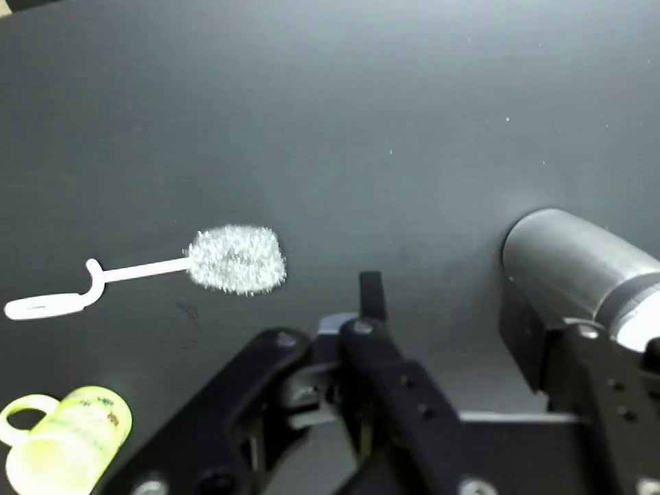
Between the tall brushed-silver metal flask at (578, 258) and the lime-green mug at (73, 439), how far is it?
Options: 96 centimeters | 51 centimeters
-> 51 centimeters
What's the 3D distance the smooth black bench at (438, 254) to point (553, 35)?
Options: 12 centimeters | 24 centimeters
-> 24 centimeters
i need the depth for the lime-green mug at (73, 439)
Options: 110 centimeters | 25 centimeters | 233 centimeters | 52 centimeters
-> 52 centimeters
